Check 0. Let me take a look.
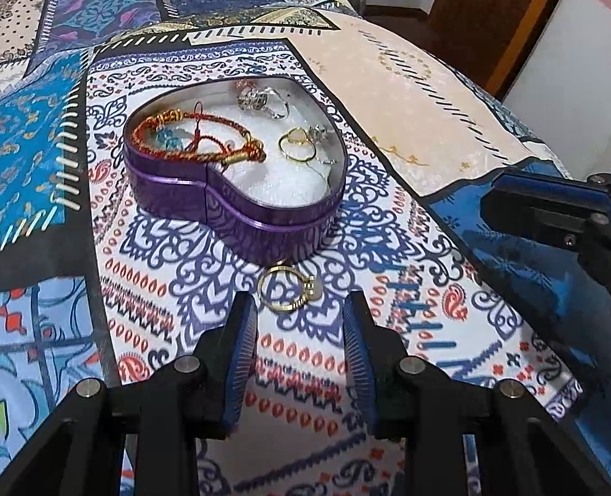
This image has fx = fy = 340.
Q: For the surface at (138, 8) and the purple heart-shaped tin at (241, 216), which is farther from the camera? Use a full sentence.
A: Between the surface at (138, 8) and the purple heart-shaped tin at (241, 216), the greater distance from the camera belongs to the surface at (138, 8).
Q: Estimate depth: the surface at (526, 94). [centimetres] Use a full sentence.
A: By my estimate, the surface at (526, 94) is 90.7 cm from the camera.
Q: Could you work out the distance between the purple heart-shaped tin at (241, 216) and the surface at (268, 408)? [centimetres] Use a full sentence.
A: From the purple heart-shaped tin at (241, 216) to the surface at (268, 408) it is 7.0 cm.
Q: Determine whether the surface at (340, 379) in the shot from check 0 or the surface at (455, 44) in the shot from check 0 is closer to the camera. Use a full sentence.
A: Of the surface at (455, 44) in the shot from check 0 and the surface at (340, 379) in the shot from check 0, the one nearer the lens is the surface at (340, 379) in the shot from check 0.
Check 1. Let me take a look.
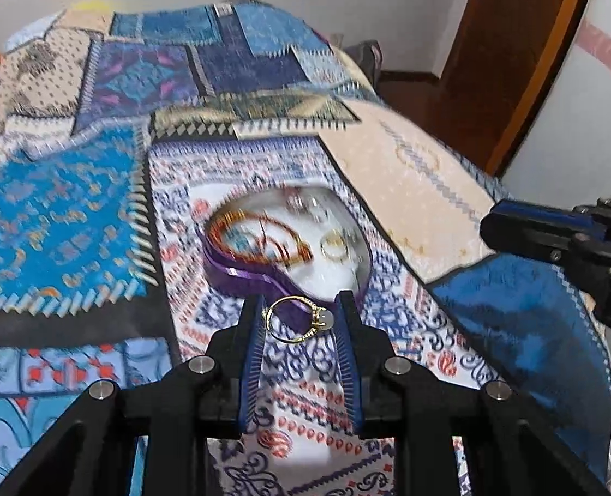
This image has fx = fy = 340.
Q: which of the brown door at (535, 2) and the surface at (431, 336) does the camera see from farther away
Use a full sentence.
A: Comparing the surface at (431, 336) and the brown door at (535, 2), the more distant object is the brown door at (535, 2).
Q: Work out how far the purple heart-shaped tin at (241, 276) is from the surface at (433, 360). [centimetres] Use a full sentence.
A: The estimated distance from the surface at (433, 360) to the purple heart-shaped tin at (241, 276) is 12.1 cm.
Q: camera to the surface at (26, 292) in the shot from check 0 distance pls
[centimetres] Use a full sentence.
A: Along the camera's viewing axis, the surface at (26, 292) in the shot from check 0 is 11.0 cm out.
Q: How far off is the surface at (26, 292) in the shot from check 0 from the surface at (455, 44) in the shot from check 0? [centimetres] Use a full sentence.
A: The surface at (455, 44) in the shot from check 0 and the surface at (26, 292) in the shot from check 0 sit about 218.0 cm from each other.
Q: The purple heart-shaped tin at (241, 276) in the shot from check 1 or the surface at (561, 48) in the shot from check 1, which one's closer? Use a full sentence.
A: Between the surface at (561, 48) in the shot from check 1 and the purple heart-shaped tin at (241, 276) in the shot from check 1, the lens is nearest to the purple heart-shaped tin at (241, 276) in the shot from check 1.
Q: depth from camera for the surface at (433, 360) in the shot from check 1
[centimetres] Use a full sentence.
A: From the lens, the surface at (433, 360) in the shot from check 1 is about 18.1 cm away.
